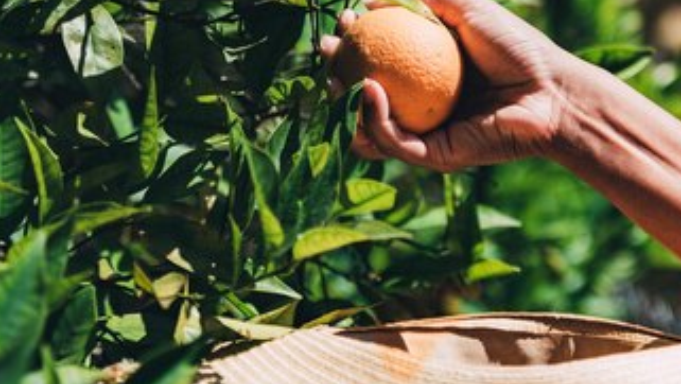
### Check: the ripe orange at pixel (404, 64) nearer than 0.56 m to camera? Yes or no?
no

### From the camera, how far is pixel (397, 128)? (Unit: m)
approximately 1.178 m

### What's the camera's distance to pixel (499, 132)? (Unit: m)
approximately 1.196 m

### Determine the distance from the ripe orange at pixel (404, 64) to pixel (499, 132). (Unit: m)
approximately 0.090 m

### Give me the range from the camera to pixel (365, 357). (Unit: m)
approximately 1.070 m

